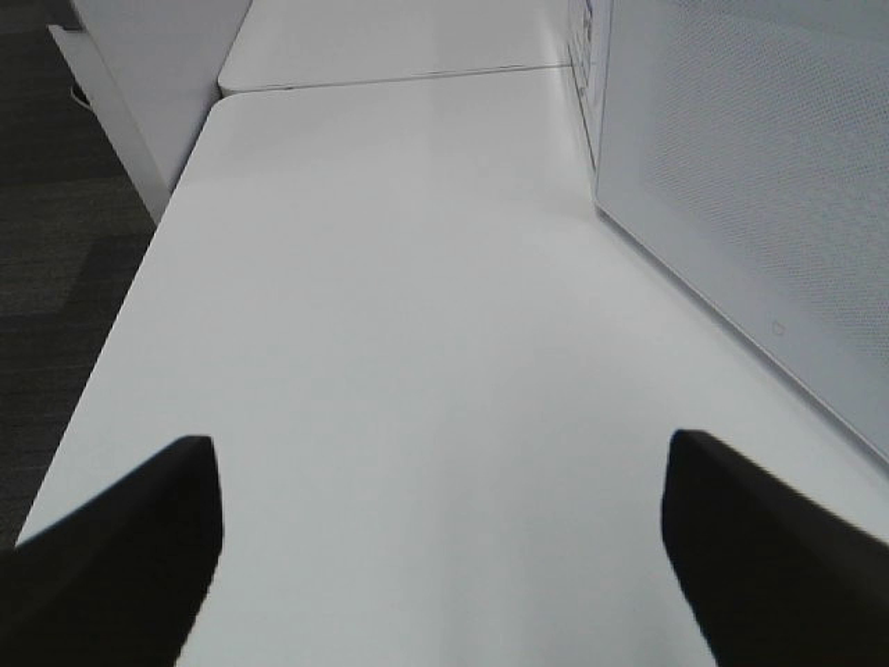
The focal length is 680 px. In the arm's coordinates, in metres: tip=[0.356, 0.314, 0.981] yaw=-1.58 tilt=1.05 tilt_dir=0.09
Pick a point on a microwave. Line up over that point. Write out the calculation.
Microwave: at (736, 117)
Going straight down, the gripper lands: below the image
Gap right in the image: about 0.138 m
Gap up in the image: about 0.252 m
Image right, in the arm's axes = (cos(yaw), sin(yaw)) = (cos(-1.58), sin(-1.58)) = (-0.009, -1.000)
Image up, in the arm's axes = (-sin(yaw), cos(yaw)) = (1.000, -0.009)
Move = gap right * image right + gap up * image up = 0.138 * (-0.009, -1.000) + 0.252 * (1.000, -0.009) = (0.251, -0.140) m
Target = tip + move = (0.356, 0.314) + (0.251, -0.140) = (0.607, 0.174) m
Length of the move = sqrt(0.251^2 + (-0.140)^2) = 0.287 m
Lined up to begin with (within 0.02 m)? 0.287 >= 0.02, so no
